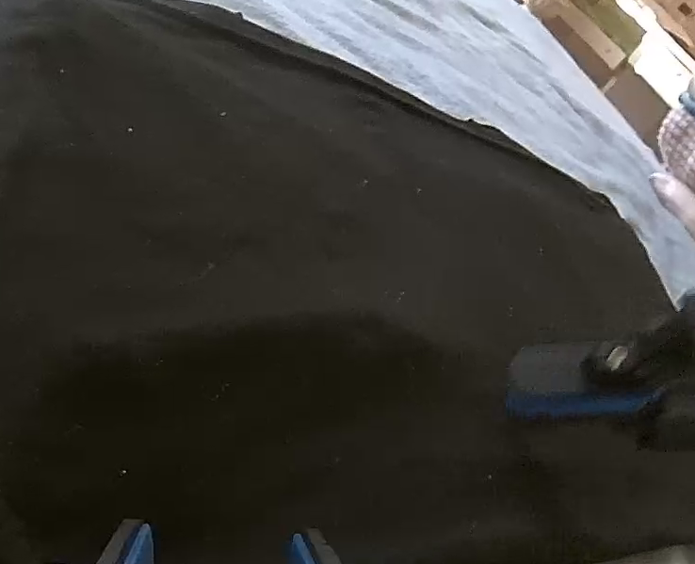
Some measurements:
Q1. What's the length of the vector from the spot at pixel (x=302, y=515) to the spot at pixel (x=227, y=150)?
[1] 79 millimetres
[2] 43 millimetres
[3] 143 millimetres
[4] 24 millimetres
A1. [3]

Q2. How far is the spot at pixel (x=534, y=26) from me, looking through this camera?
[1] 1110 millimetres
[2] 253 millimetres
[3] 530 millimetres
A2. [1]

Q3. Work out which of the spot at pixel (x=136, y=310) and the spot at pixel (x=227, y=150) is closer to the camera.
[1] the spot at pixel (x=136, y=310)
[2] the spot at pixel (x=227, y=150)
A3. [1]

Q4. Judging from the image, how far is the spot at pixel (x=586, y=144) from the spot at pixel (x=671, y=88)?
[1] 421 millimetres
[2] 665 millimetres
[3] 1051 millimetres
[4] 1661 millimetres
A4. [3]

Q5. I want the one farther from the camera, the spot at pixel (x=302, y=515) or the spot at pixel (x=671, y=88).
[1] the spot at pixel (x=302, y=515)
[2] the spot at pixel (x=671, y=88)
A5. [2]

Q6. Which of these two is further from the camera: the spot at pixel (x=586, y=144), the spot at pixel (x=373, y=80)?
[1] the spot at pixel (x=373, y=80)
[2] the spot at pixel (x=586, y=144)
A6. [2]

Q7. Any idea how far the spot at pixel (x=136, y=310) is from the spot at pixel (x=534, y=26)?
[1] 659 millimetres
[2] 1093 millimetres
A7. [2]

